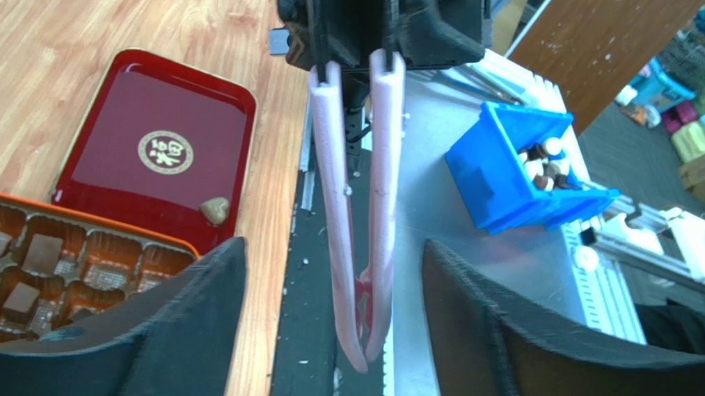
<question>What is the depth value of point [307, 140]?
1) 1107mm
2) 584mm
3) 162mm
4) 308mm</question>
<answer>2) 584mm</answer>
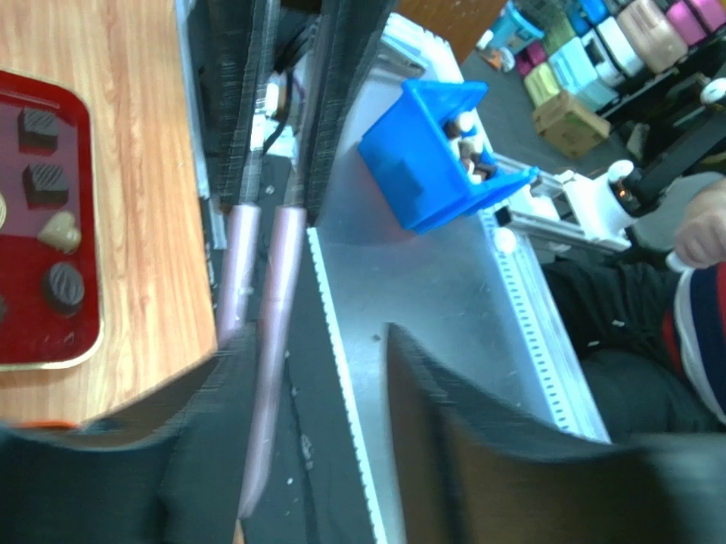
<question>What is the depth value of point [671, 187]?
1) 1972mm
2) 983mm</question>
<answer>2) 983mm</answer>
